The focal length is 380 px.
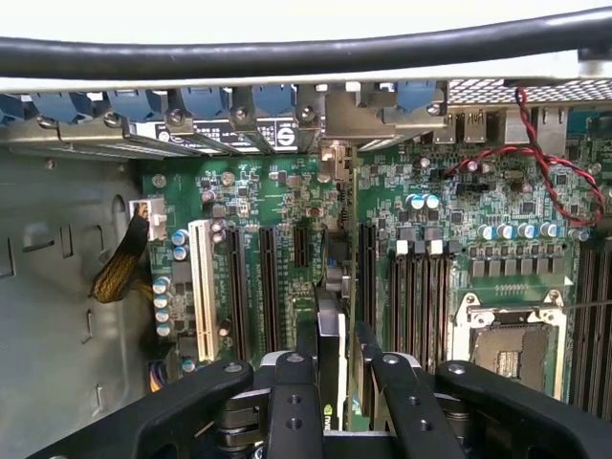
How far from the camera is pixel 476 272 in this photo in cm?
23.3

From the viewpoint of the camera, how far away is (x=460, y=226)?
0.24 m

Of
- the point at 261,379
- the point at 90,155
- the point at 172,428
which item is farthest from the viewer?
the point at 90,155

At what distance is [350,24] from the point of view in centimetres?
7.5

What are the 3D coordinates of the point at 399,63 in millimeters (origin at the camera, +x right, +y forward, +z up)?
(19, 76, 35)

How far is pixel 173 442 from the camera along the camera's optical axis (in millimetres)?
84

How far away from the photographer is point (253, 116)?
4.66 inches

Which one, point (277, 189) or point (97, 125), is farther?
point (277, 189)

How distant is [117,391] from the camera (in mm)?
205

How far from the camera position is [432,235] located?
9.18 inches

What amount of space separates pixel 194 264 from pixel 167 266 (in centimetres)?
2.4

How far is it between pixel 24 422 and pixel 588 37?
20.3 centimetres

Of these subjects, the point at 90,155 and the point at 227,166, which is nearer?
the point at 90,155

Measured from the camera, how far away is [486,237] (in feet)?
0.76

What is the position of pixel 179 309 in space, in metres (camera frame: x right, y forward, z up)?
(-0.080, 0.238, -0.048)

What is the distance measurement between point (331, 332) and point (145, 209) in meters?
0.13

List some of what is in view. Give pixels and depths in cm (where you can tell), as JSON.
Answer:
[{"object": "metal processor socket", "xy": [513, 349], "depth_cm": 24.7}, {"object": "graphics card", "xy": [330, 388]}, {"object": "green circuit board", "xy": [448, 191], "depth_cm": 23.3}]

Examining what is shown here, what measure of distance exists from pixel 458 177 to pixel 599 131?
9.1 cm
